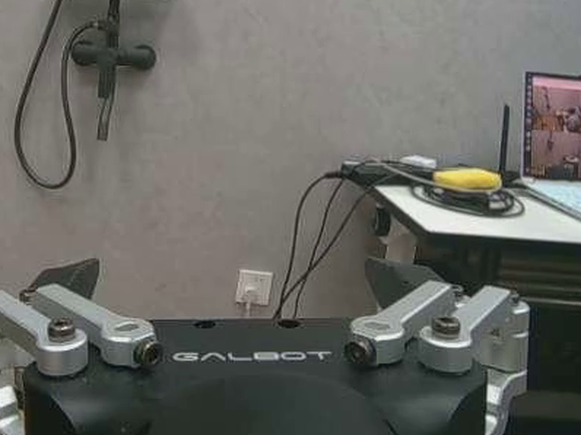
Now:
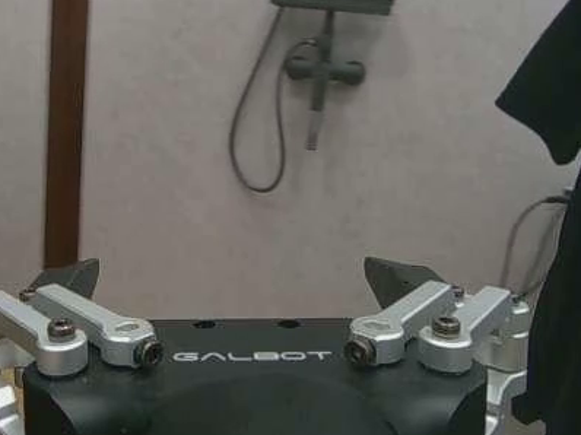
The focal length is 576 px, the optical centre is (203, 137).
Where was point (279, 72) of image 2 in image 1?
[64, 58]
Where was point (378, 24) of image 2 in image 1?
[165, 6]
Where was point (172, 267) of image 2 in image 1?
out of view
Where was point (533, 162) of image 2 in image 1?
[316, 140]
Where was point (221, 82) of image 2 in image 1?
[0, 70]
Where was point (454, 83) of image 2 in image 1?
[241, 67]
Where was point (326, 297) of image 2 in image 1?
[128, 292]
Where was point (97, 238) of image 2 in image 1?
out of view
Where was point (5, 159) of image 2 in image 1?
out of view
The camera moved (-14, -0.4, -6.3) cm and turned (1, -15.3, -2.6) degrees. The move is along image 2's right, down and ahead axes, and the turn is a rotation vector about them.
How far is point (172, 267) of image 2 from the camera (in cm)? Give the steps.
In image 1: out of view, so can't triangulate
Depth by eye ≈ 154.3 cm
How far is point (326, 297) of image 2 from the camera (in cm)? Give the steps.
In image 1: (128, 292)
Lens distortion: small
Without the rotation = (128, 292) rotated by (-1, 15.3, 2.6) degrees = (275, 303)
Parallax in x = 275 - 326 = -51 px
Pixels from centre = 275 - 203 = 72 px
Depth = (focal length × move right - pixels from centre × move ahead) / parallax = (576 × (-14) - 72 × (-6.3)) / (-51) = (-8064 - (-453.6)) / (-51) = -7610.4 / (-51) = 149.2 cm
